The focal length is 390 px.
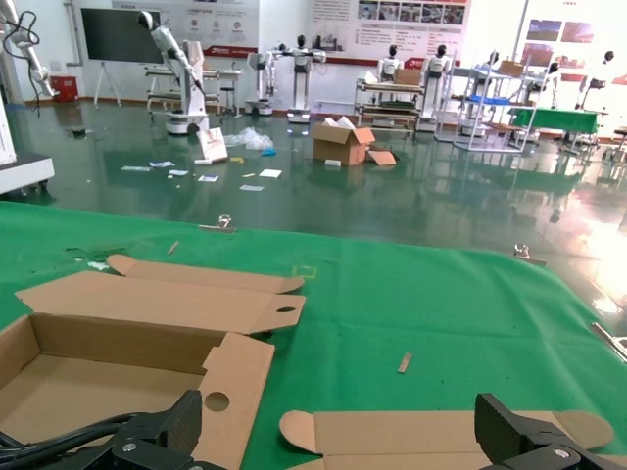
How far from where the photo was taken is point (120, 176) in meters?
3.252

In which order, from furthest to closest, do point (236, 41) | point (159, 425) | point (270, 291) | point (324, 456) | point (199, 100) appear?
point (236, 41)
point (199, 100)
point (270, 291)
point (324, 456)
point (159, 425)

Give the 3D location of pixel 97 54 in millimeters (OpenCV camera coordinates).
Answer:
(-3093, -2600, 5382)

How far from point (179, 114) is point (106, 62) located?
1959 mm

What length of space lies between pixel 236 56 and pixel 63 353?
576.0 cm

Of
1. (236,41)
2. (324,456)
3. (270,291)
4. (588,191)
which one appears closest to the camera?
(324,456)

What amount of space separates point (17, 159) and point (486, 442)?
3.175 metres

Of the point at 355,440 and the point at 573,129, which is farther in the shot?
the point at 573,129

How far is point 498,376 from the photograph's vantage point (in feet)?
1.422

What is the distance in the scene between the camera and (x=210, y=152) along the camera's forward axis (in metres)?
3.731

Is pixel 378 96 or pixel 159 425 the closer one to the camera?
pixel 159 425

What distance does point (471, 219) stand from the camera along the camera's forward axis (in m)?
2.962

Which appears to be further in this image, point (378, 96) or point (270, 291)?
point (378, 96)

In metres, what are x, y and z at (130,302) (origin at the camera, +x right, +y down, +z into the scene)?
(-0.224, 0.078, 0.462)

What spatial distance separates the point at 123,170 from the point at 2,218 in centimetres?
292.2

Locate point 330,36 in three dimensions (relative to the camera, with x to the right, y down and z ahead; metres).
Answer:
(0.210, -2.804, 5.325)

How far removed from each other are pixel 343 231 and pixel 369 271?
2.019m

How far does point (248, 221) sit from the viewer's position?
268.7 centimetres

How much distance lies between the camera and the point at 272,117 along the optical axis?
5822mm

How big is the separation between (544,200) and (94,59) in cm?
601.9

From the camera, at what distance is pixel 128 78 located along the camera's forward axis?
5.593 meters

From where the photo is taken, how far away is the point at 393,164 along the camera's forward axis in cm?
414.0

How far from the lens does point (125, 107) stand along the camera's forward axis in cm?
573.5
